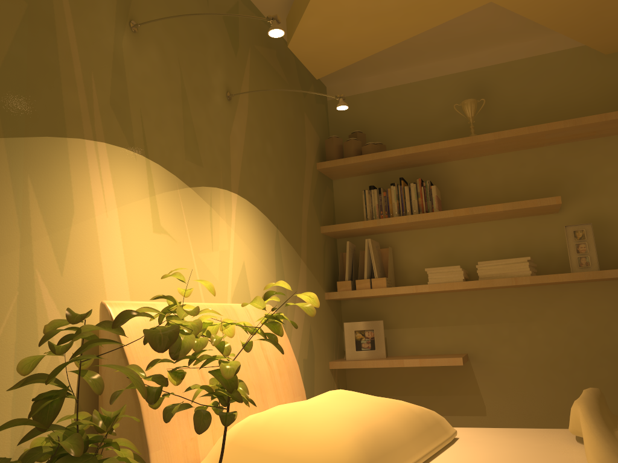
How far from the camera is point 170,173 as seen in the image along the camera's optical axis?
1.85 meters

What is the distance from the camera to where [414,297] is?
327cm

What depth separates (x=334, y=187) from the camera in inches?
140

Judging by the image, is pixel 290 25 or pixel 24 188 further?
pixel 290 25

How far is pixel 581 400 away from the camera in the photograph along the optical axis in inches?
66.1

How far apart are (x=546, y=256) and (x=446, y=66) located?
4.38 feet

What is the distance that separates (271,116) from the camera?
2740mm

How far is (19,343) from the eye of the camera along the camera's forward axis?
1.22 metres

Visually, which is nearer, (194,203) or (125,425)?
(125,425)

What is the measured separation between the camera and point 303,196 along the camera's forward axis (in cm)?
303

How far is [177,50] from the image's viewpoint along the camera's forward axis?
199 centimetres

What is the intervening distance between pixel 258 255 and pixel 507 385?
1.66 meters

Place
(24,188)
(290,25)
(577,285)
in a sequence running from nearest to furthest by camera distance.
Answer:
1. (24,188)
2. (290,25)
3. (577,285)

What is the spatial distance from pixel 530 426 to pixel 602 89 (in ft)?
6.36

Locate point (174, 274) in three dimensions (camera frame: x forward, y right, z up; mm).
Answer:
(1183, -297, -94)

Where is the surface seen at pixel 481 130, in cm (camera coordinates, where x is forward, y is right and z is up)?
(326, 105, 62)

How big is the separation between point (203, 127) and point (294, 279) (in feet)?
3.27

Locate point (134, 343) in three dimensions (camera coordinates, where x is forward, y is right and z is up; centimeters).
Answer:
(141, -46, -30)

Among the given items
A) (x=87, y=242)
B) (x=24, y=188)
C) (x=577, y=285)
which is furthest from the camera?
(x=577, y=285)

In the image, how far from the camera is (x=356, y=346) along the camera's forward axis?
3133mm

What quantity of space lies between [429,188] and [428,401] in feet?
4.12

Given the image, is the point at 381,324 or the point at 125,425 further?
the point at 381,324

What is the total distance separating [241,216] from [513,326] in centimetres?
175
